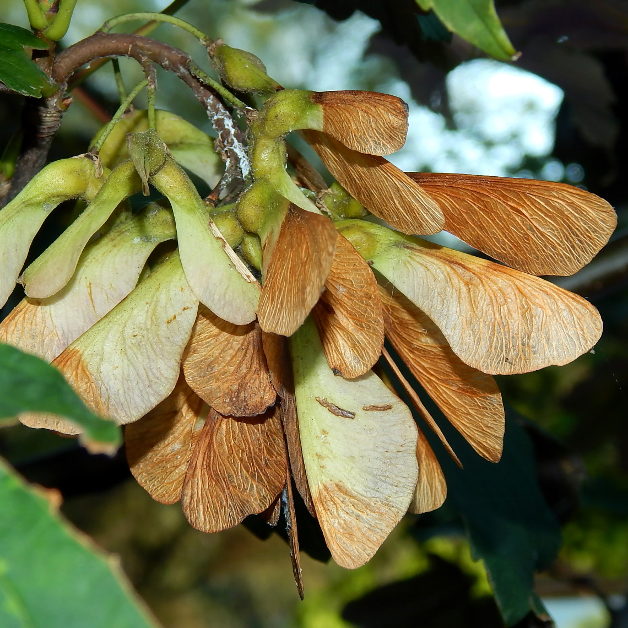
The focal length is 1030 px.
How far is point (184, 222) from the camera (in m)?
0.128
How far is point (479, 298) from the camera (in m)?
0.126
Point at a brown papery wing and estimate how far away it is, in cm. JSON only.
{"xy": [492, 308], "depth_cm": 12.6}
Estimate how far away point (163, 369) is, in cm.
12.6
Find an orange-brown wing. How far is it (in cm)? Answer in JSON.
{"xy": [523, 219], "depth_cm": 12.9}
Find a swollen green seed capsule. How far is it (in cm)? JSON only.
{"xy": [241, 69], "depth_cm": 13.7}
